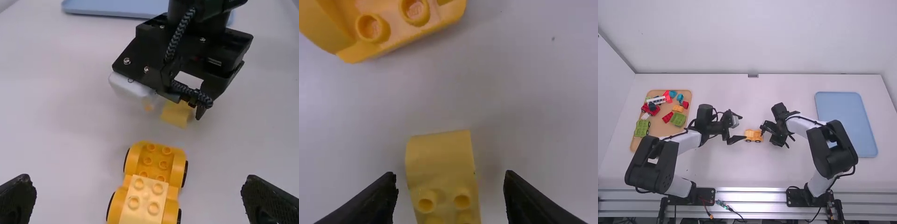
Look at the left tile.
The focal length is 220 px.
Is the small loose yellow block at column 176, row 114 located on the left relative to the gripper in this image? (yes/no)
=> No
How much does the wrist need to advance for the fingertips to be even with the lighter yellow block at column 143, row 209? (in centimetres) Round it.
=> 5 centimetres more.
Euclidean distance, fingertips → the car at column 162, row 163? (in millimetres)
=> I estimate 124 millimetres.
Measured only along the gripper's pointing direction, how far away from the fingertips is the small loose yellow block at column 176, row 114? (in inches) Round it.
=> 6 inches along the approach axis.
